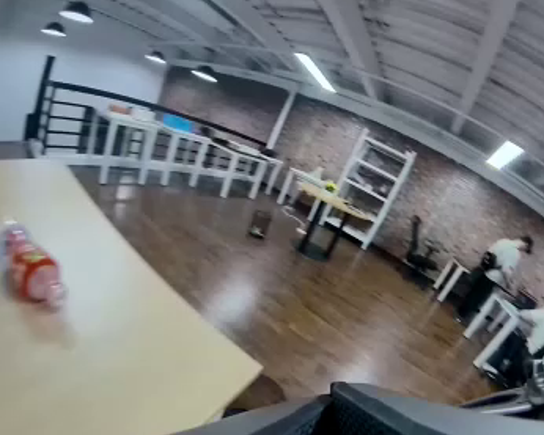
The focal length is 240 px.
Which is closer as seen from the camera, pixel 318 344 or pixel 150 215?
pixel 318 344

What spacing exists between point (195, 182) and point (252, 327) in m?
3.218

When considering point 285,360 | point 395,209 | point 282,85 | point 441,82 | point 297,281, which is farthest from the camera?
point 282,85

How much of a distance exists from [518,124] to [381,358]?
11.885ft

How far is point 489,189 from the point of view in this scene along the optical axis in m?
3.340

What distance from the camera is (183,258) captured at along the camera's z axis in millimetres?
1900

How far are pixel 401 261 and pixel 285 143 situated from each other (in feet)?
11.757

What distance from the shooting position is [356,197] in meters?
4.563

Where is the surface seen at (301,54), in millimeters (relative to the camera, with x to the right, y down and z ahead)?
(355, -2733, 3704)

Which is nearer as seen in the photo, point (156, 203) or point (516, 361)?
point (516, 361)

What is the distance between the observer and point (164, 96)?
6.200 metres

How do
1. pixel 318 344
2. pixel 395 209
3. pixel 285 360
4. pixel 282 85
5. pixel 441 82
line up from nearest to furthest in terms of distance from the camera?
pixel 285 360, pixel 318 344, pixel 441 82, pixel 395 209, pixel 282 85

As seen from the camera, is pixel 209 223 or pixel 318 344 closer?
pixel 318 344

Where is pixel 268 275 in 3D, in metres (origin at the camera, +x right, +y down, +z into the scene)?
(-0.045, 0.519, 2.115)

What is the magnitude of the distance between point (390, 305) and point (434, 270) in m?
1.932

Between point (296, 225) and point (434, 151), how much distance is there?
303.2 centimetres

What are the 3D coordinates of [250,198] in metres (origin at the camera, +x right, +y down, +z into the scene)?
(-0.388, -0.346, 4.470)

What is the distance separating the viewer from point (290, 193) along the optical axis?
5.185 meters

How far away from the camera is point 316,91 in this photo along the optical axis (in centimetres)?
493.5

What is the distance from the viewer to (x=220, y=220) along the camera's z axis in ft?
9.740

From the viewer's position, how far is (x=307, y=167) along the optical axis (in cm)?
514.2

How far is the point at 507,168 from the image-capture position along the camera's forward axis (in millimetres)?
3070

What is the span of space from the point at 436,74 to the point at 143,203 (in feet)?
12.812
